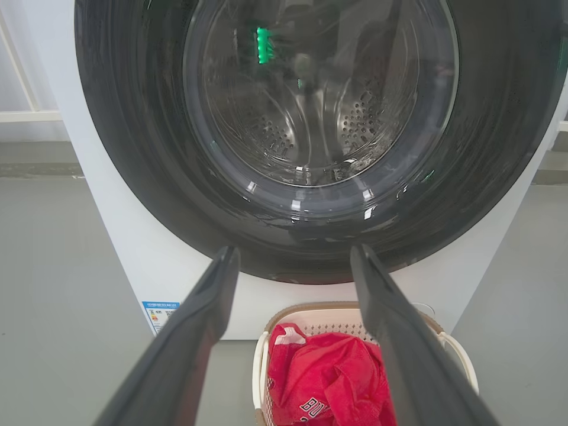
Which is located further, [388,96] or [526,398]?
[526,398]

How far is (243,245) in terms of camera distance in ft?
1.260

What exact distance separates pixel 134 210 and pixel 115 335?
0.364 meters

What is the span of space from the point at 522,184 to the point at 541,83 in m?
0.165

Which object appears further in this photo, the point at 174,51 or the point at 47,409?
the point at 47,409

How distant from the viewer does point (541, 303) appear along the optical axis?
0.644 m

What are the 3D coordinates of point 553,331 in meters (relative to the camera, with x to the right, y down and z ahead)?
(0.579, 0.257, 0.584)

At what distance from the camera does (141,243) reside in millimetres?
429

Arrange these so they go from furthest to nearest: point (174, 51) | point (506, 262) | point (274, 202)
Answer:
point (506, 262), point (274, 202), point (174, 51)

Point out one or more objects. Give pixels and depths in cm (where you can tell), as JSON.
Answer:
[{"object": "white washing machine", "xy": [115, 234]}, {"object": "washing machine door", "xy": [324, 236], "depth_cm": 38.4}]

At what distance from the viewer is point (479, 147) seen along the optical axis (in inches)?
11.86

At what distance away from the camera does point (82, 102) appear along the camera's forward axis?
0.308m

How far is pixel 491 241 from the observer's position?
42.1cm

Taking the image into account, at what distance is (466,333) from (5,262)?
117.0 centimetres

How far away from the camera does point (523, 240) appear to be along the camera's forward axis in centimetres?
84.0

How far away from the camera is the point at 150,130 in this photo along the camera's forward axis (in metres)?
0.310

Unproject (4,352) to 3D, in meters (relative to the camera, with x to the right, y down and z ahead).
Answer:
(-0.566, 0.283, 0.576)

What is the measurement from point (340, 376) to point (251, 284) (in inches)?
7.40
